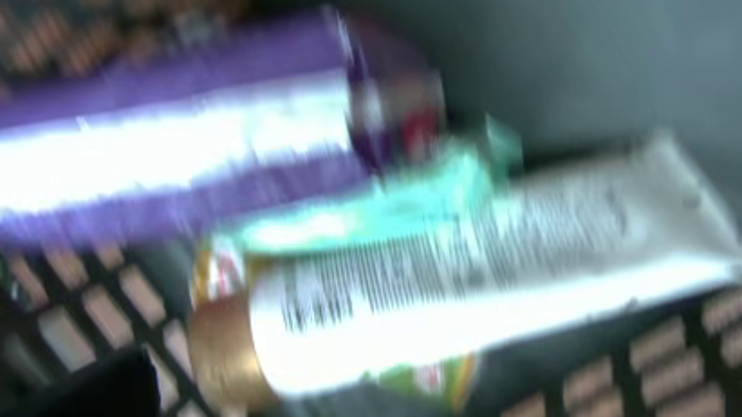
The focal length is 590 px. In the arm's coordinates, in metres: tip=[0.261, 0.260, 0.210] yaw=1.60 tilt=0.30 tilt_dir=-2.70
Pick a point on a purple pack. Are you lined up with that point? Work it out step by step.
Purple pack: pixel (260, 120)
Going straight down, the gripper lands at: (493, 198)
Offset right in the image: about -0.063 m
Offset up in the image: about 0.035 m
Image right, in the arm's axes = (cos(yaw), sin(yaw)) = (cos(1.60), sin(1.60)) = (-0.029, 1.000)
Image up, in the arm's axes = (-sin(yaw), cos(yaw)) = (-1.000, -0.029)
Move = offset right * image right + offset up * image up = -0.063 * (-0.029, 1.000) + 0.035 * (-1.000, -0.029) = (-0.033, -0.064) m
Goal = tip + move = (0.261, 0.260) + (-0.033, -0.064) = (0.228, 0.196) m
Length of the move = sqrt((-0.033)^2 + (-0.064)^2) = 0.072 m
Lined up (within 0.02 m)? 0.072 >= 0.02, so no
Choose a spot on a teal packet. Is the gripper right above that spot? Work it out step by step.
Teal packet: pixel (425, 195)
Going straight down, the gripper lands at: (493, 198)
Offset right in the image: about -0.025 m
Offset up in the image: about 0.002 m
Image right, in the arm's axes = (cos(yaw), sin(yaw)) = (cos(1.60), sin(1.60)) = (-0.029, 1.000)
Image up, in the arm's axes = (-sin(yaw), cos(yaw)) = (-1.000, -0.029)
Move = offset right * image right + offset up * image up = -0.025 * (-0.029, 1.000) + 0.002 * (-1.000, -0.029) = (-0.001, -0.025) m
Goal = tip + move = (0.261, 0.260) + (-0.001, -0.025) = (0.260, 0.235) m
Length of the move = sqrt((-0.001)^2 + (-0.025)^2) = 0.025 m
Lined up (within 0.02 m)? 0.025 >= 0.02, so no
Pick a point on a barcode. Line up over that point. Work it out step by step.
Barcode: pixel (313, 313)
Going straight down, the gripper lands at: (493, 198)
Offset right in the image: about -0.065 m
Offset up in the image: about -0.041 m
Image right, in the arm's axes = (cos(yaw), sin(yaw)) = (cos(1.60), sin(1.60)) = (-0.029, 1.000)
Image up, in the arm's axes = (-sin(yaw), cos(yaw)) = (-1.000, -0.029)
Move = offset right * image right + offset up * image up = -0.065 * (-0.029, 1.000) + (-0.041) * (-1.000, -0.029) = (0.043, -0.064) m
Goal = tip + move = (0.261, 0.260) + (0.043, -0.064) = (0.304, 0.196) m
Length of the move = sqrt(0.043^2 + (-0.064)^2) = 0.077 m
Lined up before the move (within 0.02 m)? 0.077 >= 0.02, so no
